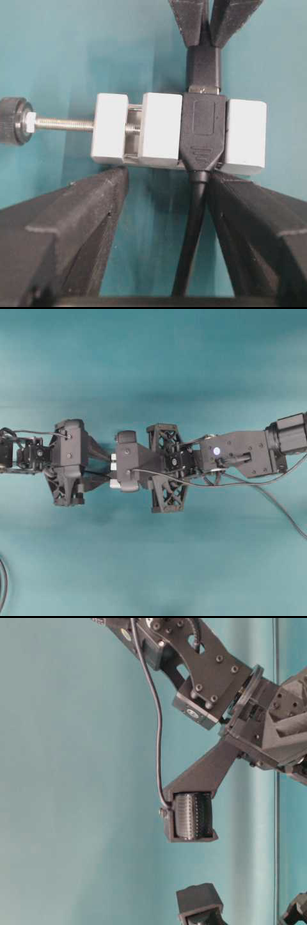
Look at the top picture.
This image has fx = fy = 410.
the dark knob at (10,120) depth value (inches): 6
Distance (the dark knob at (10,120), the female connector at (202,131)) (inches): 3
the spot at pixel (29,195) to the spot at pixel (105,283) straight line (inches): 2
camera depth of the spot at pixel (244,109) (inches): 6
